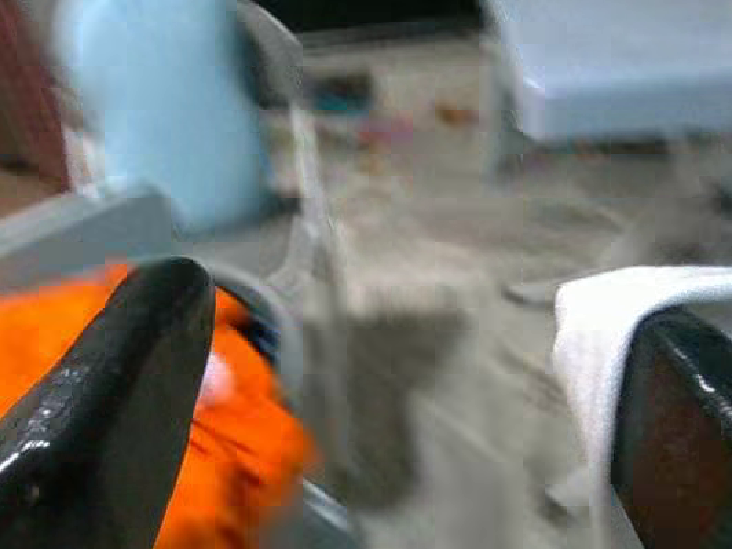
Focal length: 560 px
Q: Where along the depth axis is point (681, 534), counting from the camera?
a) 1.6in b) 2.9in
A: b) 2.9in
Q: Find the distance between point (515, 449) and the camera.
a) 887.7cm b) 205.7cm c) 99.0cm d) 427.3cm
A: c) 99.0cm
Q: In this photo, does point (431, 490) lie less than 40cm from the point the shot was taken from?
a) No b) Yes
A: a) No
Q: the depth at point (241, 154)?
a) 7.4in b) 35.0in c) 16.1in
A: b) 35.0in
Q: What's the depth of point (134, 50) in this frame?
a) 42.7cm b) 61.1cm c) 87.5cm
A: c) 87.5cm
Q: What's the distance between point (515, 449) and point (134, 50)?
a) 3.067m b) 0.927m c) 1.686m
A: b) 0.927m
